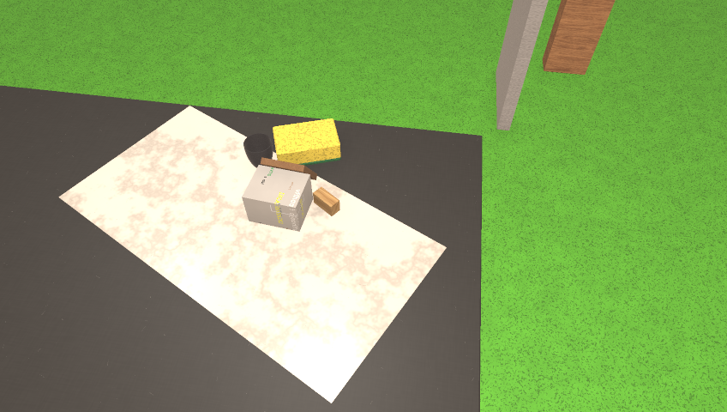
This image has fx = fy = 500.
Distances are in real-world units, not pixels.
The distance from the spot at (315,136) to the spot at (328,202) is 5.7 in.
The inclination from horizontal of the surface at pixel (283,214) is 90°.
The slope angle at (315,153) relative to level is 89°.
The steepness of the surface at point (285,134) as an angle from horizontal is 0°.
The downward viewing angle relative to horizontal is 51°.
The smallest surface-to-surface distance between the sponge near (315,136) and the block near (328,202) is 3.1 in.
